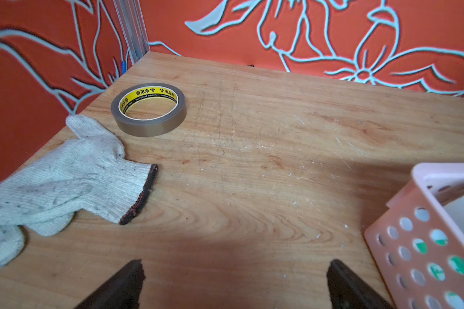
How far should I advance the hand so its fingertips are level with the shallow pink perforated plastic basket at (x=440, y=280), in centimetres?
About 0.9 cm.
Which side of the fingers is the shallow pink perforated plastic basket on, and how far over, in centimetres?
12.8 cm to the right.
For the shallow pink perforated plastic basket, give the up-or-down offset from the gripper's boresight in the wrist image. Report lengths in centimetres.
2.4 cm down.
